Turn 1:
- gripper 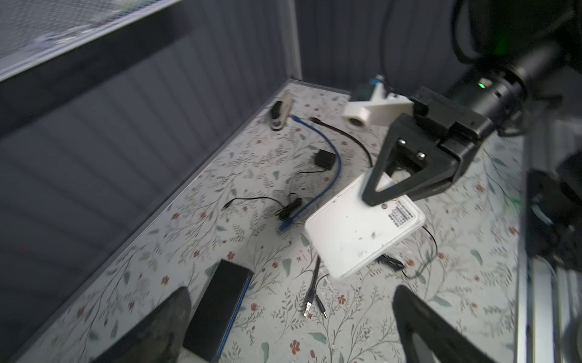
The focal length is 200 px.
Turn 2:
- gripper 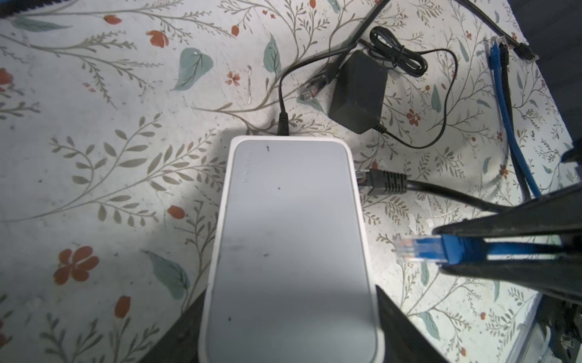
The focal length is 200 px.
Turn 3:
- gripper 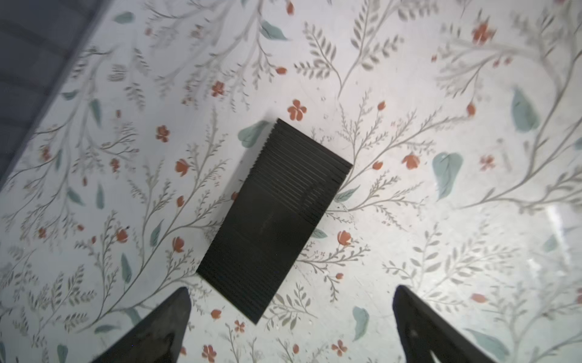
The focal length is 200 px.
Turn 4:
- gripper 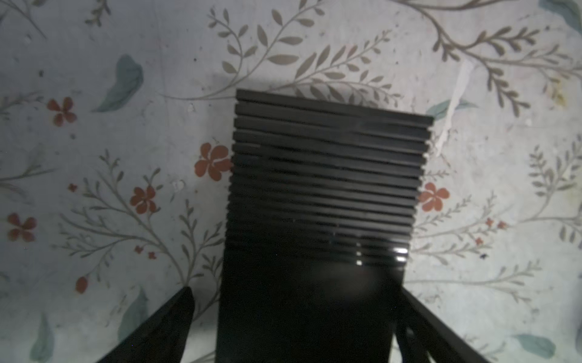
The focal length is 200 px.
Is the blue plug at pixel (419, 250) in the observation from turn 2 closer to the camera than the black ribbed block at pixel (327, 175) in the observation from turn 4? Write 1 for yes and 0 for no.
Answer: 0
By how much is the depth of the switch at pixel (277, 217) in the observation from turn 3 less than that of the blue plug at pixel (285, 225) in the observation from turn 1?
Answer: 29.3 centimetres.
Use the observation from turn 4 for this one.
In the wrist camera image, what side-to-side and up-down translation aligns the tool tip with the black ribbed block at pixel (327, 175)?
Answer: 1.4 centimetres right, then 5.8 centimetres up.
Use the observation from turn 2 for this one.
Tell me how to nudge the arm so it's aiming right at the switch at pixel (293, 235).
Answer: 0.2 centimetres right, then 2.6 centimetres up.
